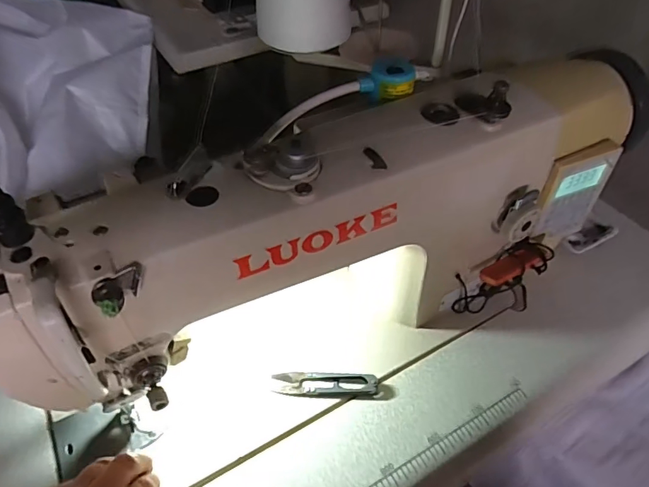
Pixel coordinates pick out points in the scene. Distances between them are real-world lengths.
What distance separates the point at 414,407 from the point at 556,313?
200 millimetres

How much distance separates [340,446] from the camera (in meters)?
0.416

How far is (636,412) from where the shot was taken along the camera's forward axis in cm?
63.3

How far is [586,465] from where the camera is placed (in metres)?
0.604

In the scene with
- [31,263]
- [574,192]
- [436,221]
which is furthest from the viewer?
[574,192]

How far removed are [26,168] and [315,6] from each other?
59.4 cm

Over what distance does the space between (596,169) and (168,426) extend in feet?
1.540

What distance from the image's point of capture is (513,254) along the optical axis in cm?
47.6

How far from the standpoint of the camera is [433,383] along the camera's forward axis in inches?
17.96

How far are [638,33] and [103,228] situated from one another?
809mm

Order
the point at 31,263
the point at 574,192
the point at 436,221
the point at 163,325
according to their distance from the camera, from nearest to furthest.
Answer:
the point at 31,263, the point at 163,325, the point at 436,221, the point at 574,192

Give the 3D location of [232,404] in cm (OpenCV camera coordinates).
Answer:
(-8.8, 15.4, 45.3)

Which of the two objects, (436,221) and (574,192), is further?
(574,192)

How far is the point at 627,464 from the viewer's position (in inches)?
23.44

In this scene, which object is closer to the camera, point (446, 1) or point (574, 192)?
point (574, 192)

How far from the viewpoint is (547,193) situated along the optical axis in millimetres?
437

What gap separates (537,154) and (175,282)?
12.45 inches

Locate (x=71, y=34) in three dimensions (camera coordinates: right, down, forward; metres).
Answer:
(-0.529, -0.438, 1.003)

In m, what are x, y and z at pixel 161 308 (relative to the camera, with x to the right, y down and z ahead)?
(-0.104, 0.042, 0.303)

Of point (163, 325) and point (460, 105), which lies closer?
point (163, 325)

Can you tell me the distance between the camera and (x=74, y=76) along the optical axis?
37.70 inches

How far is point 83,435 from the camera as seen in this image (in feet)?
1.396

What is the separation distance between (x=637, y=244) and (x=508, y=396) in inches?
11.06
